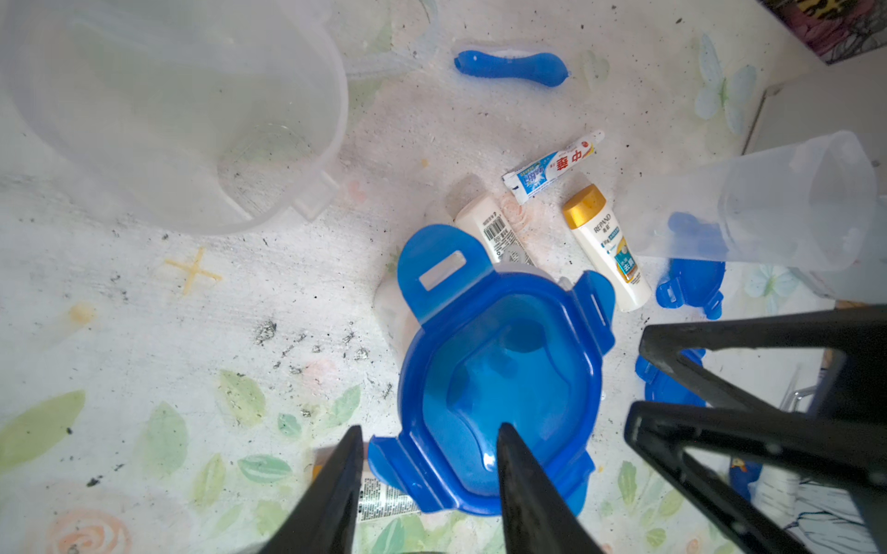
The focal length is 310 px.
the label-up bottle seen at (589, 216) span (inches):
4.7
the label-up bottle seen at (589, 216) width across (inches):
1.4
